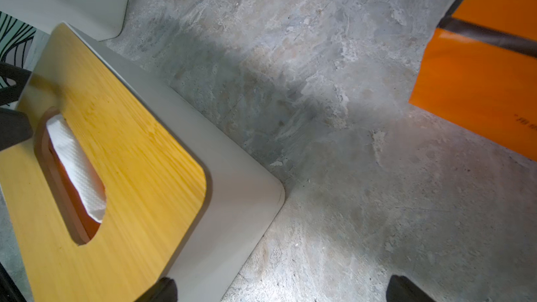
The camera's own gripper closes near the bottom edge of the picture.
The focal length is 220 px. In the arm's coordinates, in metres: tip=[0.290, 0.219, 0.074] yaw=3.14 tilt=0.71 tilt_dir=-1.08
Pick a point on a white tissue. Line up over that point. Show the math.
White tissue: at (81, 172)
Where the gripper would land: (316, 252)
Gap right in the image ≈ -0.134 m
Gap up in the image ≈ 0.051 m
Image right, in the arm's axes = (cos(yaw), sin(yaw)) = (cos(3.14), sin(3.14)) = (-1.000, 0.002)
Image up, in the arm's axes = (-sin(yaw), cos(yaw)) = (-0.002, -1.000)
Move = gap right * image right + gap up * image up = -0.134 * (-1.000, 0.002) + 0.051 * (-0.002, -1.000) = (0.134, -0.051) m
Target = tip + move = (0.290, 0.219) + (0.134, -0.051) = (0.424, 0.168) m
Distance to move = sqrt(0.134^2 + (-0.051)^2) = 0.143 m
Lined up before moving (within 0.02 m)? 0.143 >= 0.02, so no
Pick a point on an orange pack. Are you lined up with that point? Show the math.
Orange pack: at (502, 78)
Where the gripper would land: (316, 252)
Gap right in the image ≈ 0.087 m
Gap up in the image ≈ 0.079 m
Image right, in the arm's axes = (cos(yaw), sin(yaw)) = (cos(3.14), sin(3.14)) = (-1.000, 0.002)
Image up, in the arm's axes = (-sin(yaw), cos(yaw)) = (-0.002, -1.000)
Move = gap right * image right + gap up * image up = 0.087 * (-1.000, 0.002) + 0.079 * (-0.002, -1.000) = (-0.087, -0.079) m
Target = tip + move = (0.290, 0.219) + (-0.087, -0.079) = (0.203, 0.140) m
Distance to move = sqrt((-0.087)^2 + (-0.079)^2) = 0.118 m
Lined up (within 0.02 m)? 0.118 >= 0.02, so no
